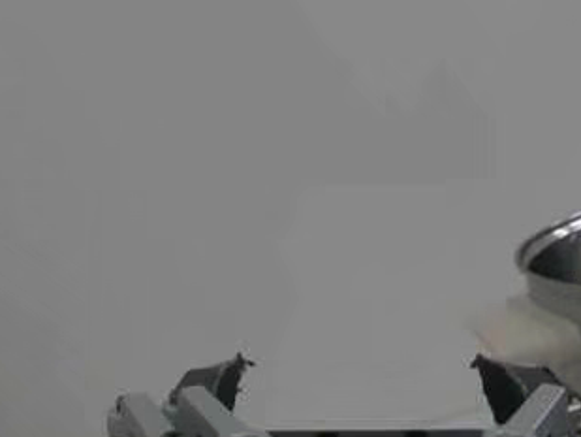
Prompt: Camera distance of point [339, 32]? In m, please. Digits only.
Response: 0.625

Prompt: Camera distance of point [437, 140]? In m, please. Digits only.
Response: 0.637

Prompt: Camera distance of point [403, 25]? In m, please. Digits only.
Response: 0.623

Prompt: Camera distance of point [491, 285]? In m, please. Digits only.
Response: 0.657

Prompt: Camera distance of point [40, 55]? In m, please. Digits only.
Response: 0.628

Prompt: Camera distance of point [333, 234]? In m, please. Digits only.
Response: 0.652

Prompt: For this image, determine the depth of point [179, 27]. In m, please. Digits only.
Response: 0.626

